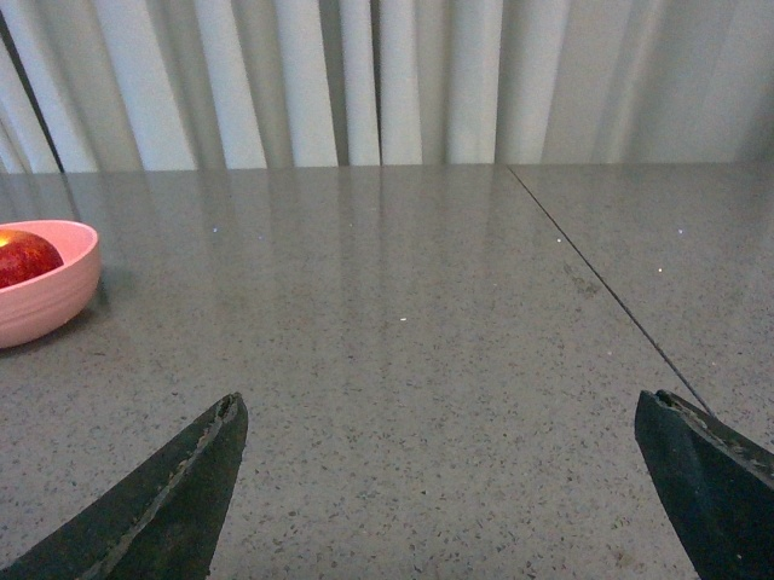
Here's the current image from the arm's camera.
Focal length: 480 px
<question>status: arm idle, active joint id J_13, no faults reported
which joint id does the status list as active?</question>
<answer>J_13</answer>
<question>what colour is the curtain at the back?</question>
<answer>the curtain at the back is white or pale grey.</answer>
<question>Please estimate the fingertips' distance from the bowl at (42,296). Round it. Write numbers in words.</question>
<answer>twelve inches</answer>
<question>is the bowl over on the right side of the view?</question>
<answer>no, the bowl is on the left side of the view.</answer>
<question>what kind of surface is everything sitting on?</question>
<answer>it's a smooth, speckled grey surface with a dark seam line running across it.</answer>
